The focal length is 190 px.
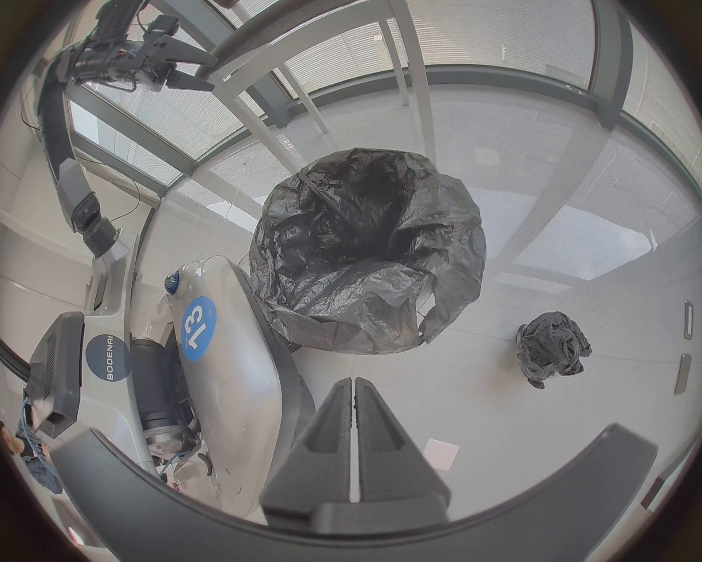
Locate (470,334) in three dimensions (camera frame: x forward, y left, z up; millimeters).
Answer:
(306, -222, -97)

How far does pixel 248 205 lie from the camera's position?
27.91 inches

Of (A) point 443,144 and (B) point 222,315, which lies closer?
(B) point 222,315

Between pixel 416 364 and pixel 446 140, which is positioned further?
pixel 446 140

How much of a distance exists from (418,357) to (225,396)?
1.065ft

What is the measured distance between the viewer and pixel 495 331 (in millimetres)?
286

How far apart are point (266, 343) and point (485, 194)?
514mm

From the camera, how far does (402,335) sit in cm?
11.4

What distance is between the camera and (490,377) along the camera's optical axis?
0.882 ft

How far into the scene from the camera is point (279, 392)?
20.4cm

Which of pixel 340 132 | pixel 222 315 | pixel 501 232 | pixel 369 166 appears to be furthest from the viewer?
pixel 340 132

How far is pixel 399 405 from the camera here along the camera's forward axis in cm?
32.2

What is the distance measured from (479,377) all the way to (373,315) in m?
0.312

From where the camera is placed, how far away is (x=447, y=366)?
30.9cm

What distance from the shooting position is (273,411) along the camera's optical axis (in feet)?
0.637

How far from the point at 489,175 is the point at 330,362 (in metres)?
0.579

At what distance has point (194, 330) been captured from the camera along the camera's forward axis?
22.5 cm

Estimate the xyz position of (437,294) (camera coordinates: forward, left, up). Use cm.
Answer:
(11.8, -5.8, -0.8)

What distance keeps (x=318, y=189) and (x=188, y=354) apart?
0.301 m

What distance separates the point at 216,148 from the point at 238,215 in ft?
3.406

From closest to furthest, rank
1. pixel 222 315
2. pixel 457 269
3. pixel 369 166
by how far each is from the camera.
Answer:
pixel 457 269
pixel 369 166
pixel 222 315

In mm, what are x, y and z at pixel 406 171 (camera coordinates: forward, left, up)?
(165, -56, 108)

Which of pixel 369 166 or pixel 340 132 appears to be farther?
pixel 340 132
